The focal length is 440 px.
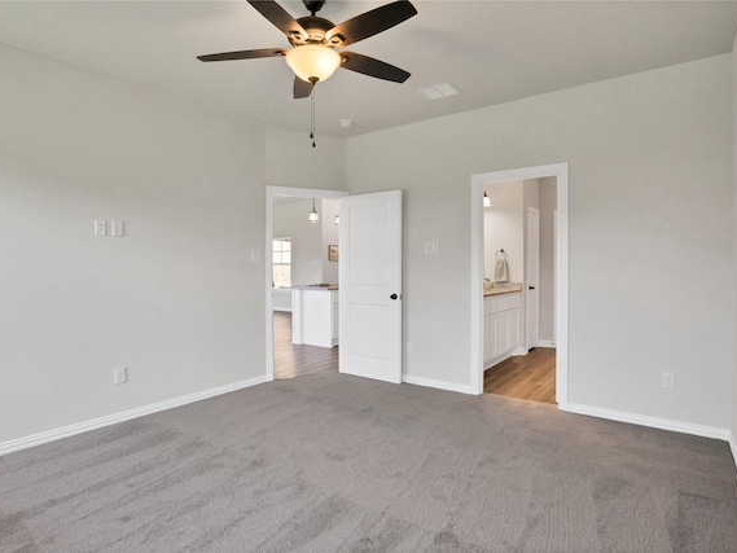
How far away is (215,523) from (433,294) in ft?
9.31

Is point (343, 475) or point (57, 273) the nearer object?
point (343, 475)

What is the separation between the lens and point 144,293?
3475 millimetres

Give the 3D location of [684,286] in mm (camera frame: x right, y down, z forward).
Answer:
(2229, 73, 3124)

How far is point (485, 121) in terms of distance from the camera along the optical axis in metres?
3.97

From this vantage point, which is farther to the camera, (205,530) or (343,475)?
(343,475)

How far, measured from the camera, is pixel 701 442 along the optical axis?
2.97m

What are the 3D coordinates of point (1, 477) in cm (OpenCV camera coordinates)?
(-211, 116, 246)

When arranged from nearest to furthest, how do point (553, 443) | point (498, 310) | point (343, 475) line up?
point (343, 475)
point (553, 443)
point (498, 310)

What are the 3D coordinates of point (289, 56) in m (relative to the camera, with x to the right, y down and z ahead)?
(-0.41, -1.14, 2.24)

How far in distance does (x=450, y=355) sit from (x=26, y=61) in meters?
4.01

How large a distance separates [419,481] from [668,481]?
1.38 meters

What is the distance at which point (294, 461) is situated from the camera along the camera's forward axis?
2.66 metres

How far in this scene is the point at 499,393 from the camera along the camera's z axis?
412 centimetres

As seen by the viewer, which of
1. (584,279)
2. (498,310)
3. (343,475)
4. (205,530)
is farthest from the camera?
(498,310)

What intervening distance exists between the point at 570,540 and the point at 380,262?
3044 millimetres

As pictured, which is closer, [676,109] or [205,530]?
[205,530]

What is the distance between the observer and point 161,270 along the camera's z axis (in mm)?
3582

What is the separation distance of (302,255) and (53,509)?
829cm

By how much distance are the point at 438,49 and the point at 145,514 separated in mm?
3151

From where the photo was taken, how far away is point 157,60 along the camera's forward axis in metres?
2.96

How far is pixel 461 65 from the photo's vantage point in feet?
10.1

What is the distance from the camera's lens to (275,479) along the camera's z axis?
2432 millimetres
